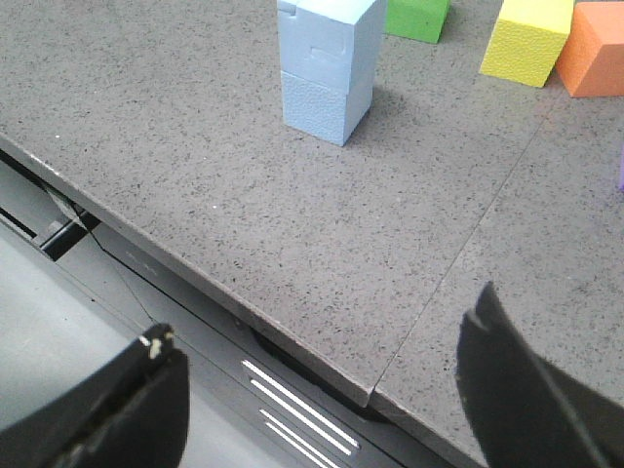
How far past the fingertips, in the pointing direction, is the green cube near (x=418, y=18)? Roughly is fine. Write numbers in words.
Forty-two centimetres
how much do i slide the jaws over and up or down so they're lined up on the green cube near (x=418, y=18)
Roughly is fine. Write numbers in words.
Right by ten centimetres, then up by nine centimetres
